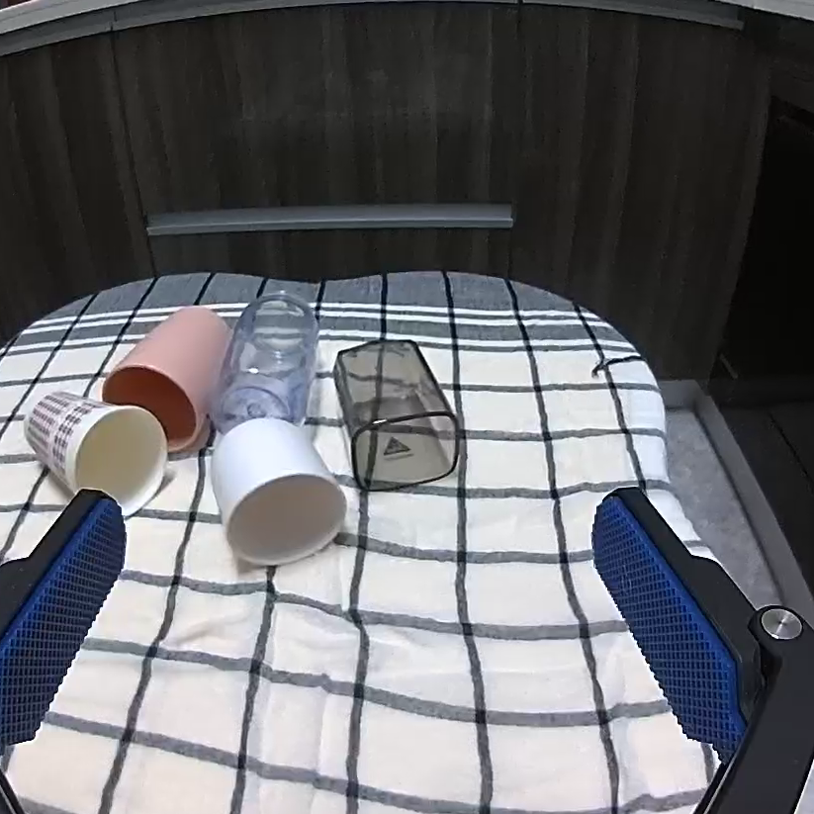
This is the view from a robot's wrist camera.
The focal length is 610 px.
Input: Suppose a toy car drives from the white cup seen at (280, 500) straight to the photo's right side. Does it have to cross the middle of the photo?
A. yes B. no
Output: A.
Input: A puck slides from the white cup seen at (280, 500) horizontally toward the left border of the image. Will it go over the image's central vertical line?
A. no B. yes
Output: A.
